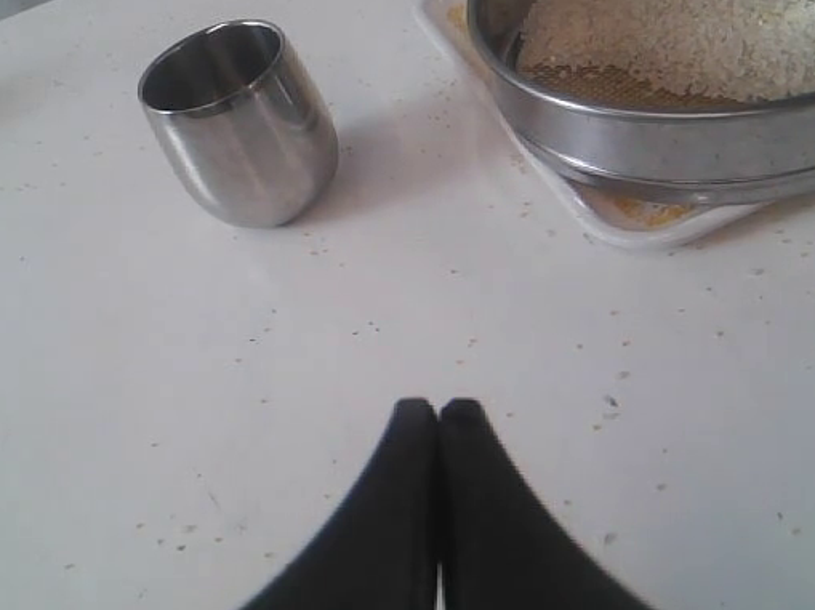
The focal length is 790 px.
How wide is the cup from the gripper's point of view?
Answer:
My estimate is 7.1 cm.
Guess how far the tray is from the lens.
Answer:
That's 31.9 cm.
